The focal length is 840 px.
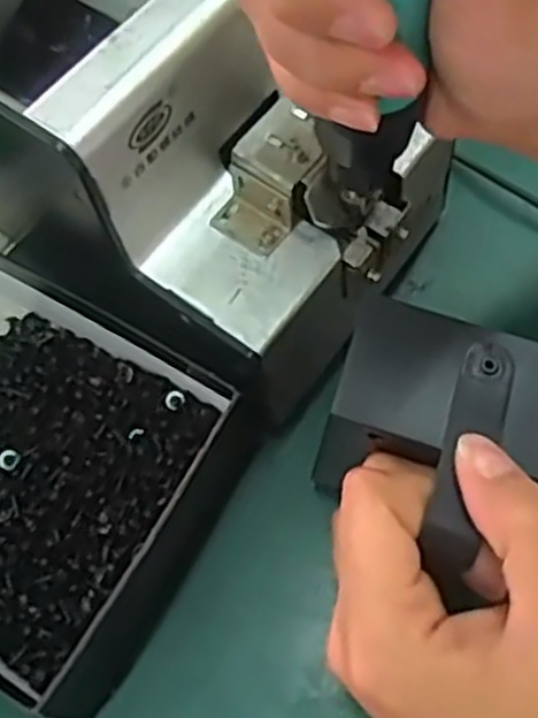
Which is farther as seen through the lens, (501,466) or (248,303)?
(248,303)

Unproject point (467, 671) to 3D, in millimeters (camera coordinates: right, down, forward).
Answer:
(48, 73, 220)

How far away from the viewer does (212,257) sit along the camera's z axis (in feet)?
0.93

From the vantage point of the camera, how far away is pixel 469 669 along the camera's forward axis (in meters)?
0.22

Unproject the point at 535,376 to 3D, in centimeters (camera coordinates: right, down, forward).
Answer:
(7.7, 0.4, 24.8)

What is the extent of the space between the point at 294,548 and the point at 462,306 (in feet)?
0.40

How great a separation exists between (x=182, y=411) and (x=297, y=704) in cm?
10.5

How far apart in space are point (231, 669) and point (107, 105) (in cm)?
19.5

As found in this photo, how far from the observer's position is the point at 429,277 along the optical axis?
0.36m

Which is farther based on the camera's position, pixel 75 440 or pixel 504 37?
pixel 75 440

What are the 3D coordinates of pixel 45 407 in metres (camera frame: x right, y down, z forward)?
(-0.088, 0.017, 0.342)

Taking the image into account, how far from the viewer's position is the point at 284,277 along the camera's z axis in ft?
0.91

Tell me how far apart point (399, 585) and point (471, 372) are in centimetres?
6.1

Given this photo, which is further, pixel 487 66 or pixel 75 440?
pixel 75 440

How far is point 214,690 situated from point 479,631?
0.12 m

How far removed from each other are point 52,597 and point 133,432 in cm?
6.1

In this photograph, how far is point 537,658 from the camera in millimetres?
217

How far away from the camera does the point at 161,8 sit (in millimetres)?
242

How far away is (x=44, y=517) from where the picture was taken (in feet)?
1.07

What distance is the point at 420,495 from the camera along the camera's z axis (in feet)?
0.77

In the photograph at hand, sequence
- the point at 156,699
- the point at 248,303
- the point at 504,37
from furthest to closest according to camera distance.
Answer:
the point at 156,699, the point at 248,303, the point at 504,37

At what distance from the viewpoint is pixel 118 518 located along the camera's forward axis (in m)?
0.32

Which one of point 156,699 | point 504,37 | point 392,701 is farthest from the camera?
point 156,699
